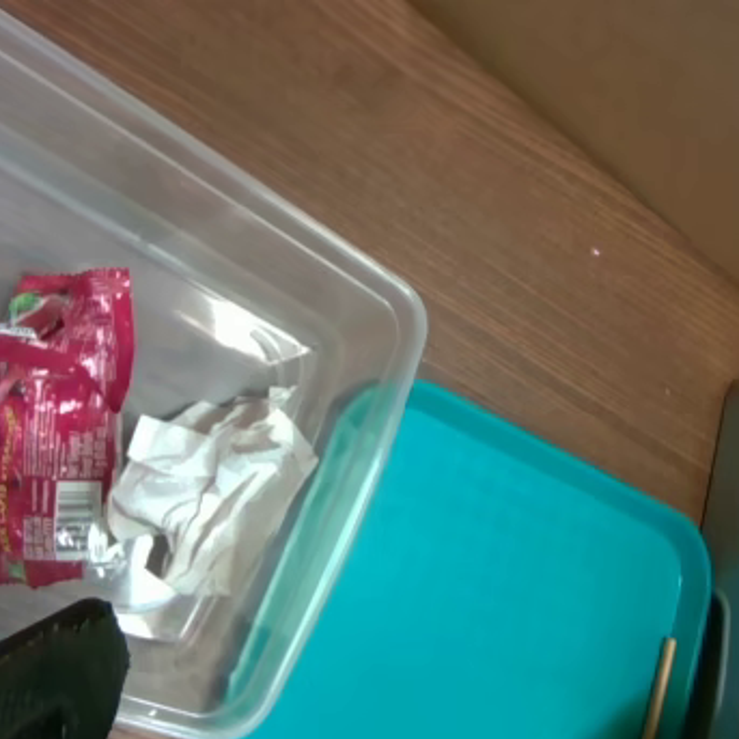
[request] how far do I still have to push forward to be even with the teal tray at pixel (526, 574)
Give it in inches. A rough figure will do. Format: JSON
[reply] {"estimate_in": 10}
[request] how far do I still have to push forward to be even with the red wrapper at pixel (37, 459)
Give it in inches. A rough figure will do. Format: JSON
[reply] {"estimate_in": 7}
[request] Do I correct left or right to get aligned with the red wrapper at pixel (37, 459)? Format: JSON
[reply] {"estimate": "left"}
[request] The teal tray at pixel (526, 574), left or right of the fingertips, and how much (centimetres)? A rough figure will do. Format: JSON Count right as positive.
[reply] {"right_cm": 4}
